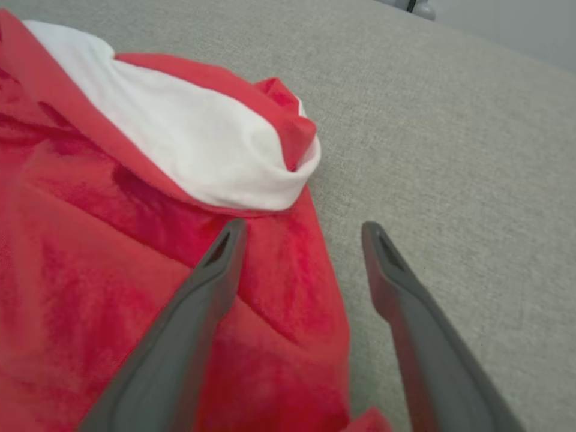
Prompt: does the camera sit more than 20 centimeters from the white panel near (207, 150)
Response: No

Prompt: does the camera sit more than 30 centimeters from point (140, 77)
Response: No

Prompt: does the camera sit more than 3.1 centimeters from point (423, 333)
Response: Yes

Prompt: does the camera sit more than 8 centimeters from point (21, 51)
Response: Yes

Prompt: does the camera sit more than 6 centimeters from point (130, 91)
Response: Yes

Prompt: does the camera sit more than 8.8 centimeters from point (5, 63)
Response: Yes

